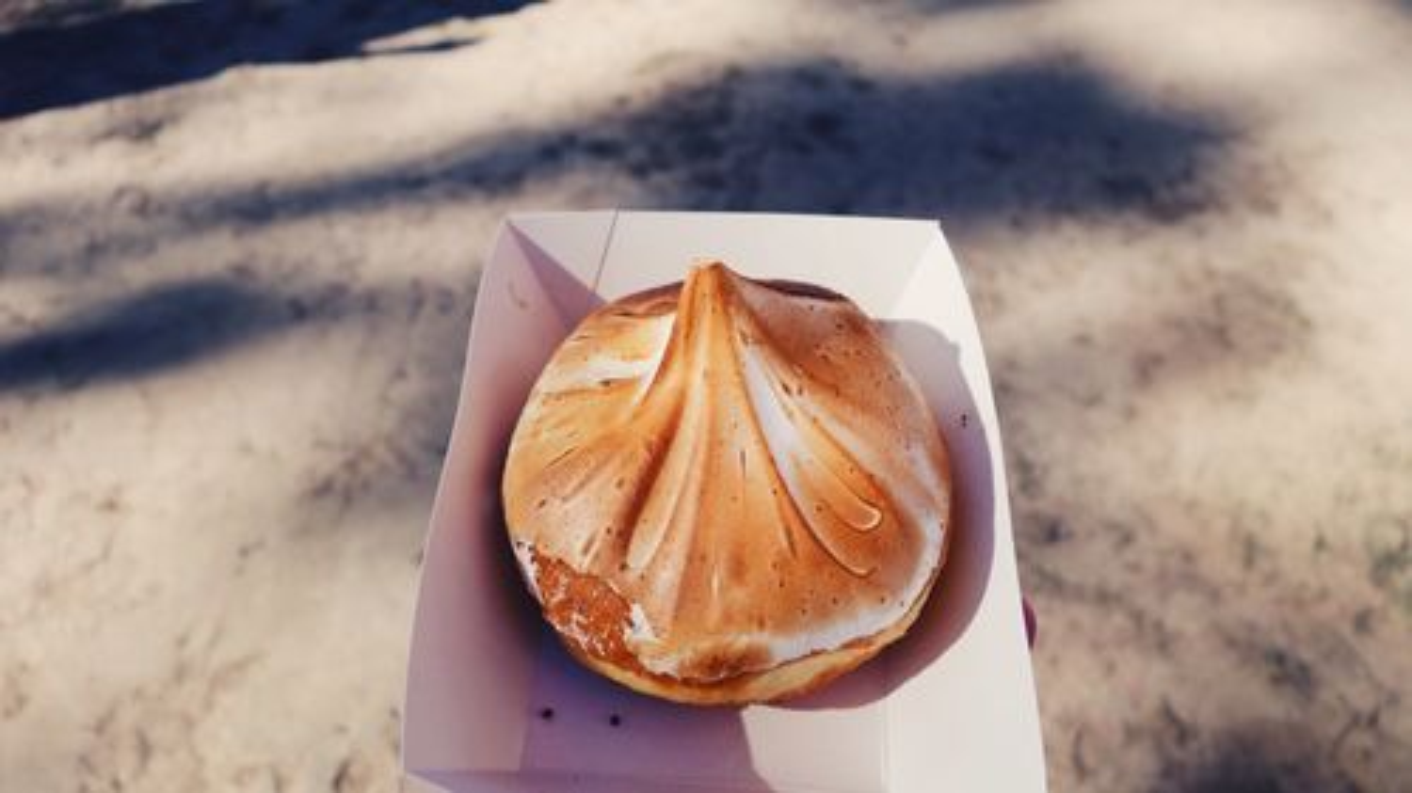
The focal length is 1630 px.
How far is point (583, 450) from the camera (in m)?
0.340
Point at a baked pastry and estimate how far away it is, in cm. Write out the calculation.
Position in the image: (730, 489)
Endpoints: (509, 472), (950, 506)
Size in the image = sqrt((950 - 509)^2 + (506 - 472)^2) = 442 px
Real size ≈ 9.0 cm
Depth = focal length * real size / size in the image = 1630 * 9.0 / 442 = 33.2 cm
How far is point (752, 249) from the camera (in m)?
0.387
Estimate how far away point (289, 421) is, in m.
0.480
